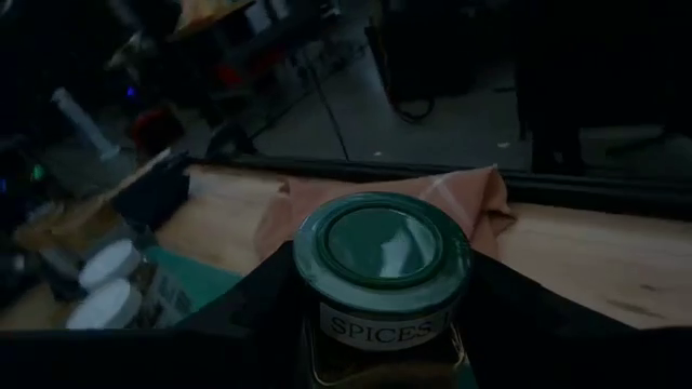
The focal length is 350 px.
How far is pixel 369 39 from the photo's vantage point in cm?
237.6

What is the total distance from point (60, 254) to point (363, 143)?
195.9 cm

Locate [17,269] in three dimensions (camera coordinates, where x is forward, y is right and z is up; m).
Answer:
(0.545, -0.516, -0.114)

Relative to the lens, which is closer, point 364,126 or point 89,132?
point 364,126

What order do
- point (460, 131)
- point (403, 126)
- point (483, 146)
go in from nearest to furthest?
point (483, 146), point (460, 131), point (403, 126)

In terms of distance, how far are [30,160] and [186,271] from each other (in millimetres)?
1056

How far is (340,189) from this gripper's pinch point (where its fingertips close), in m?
0.293

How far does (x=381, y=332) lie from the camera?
0.247ft

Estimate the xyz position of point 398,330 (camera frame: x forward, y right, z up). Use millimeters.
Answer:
(75, 10, -28)

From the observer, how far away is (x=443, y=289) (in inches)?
3.01

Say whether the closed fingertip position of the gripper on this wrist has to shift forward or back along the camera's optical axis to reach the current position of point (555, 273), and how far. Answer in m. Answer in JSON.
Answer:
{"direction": "forward", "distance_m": 0.144}

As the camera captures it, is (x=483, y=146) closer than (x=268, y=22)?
Yes

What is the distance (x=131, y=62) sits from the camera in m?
3.737

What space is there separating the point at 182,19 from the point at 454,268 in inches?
130.59

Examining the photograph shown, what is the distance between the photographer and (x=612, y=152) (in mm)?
1430

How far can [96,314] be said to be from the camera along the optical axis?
0.228 meters

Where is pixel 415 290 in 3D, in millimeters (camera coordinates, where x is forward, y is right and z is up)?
(77, 14, -20)

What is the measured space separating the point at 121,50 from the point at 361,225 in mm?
4604

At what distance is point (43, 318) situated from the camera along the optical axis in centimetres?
45.9

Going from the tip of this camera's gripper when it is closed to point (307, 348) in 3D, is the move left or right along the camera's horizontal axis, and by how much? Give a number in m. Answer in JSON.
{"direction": "left", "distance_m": 0.021}

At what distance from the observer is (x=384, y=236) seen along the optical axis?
0.292 feet

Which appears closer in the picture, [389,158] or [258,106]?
[389,158]

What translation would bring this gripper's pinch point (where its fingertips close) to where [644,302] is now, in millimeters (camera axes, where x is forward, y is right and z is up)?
(109, 174, -48)

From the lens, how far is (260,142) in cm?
294.2

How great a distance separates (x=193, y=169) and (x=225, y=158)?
10.4cm

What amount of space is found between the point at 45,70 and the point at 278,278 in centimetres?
491.2

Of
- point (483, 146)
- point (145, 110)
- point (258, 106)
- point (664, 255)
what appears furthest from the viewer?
point (145, 110)
